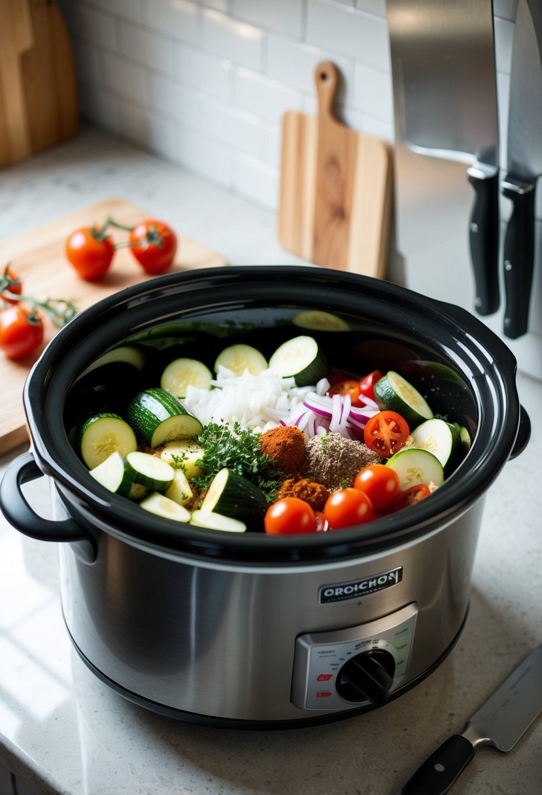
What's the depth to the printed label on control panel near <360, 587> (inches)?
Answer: around 32.2 inches
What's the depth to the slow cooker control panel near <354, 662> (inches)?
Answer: around 33.4 inches
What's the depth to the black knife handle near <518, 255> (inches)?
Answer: around 43.4 inches
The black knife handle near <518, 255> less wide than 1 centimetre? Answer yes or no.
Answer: no
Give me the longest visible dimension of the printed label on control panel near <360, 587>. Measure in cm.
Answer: around 5.1 centimetres
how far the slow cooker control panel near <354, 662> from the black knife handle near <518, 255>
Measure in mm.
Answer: around 404 millimetres
